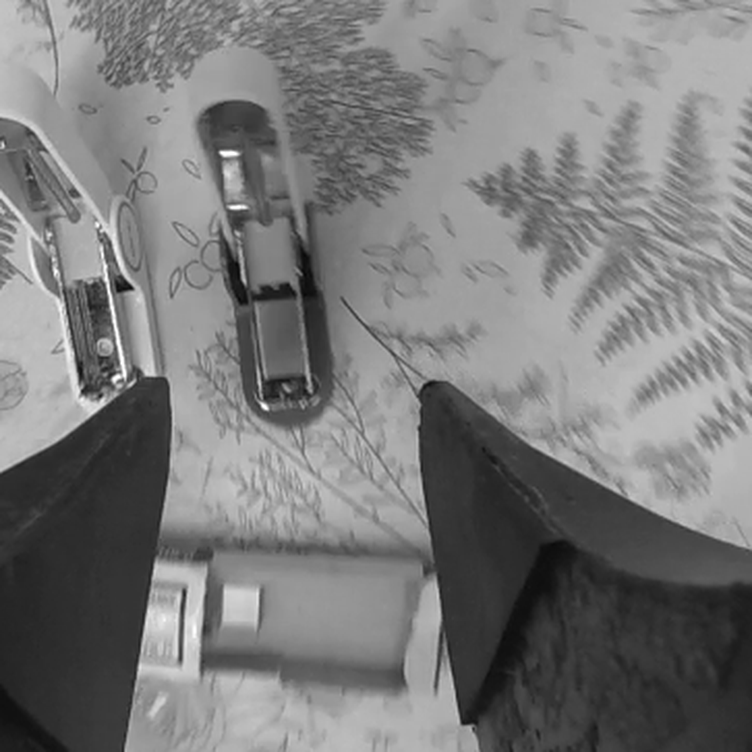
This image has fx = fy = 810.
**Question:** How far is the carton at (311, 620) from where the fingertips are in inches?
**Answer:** 5.0 inches

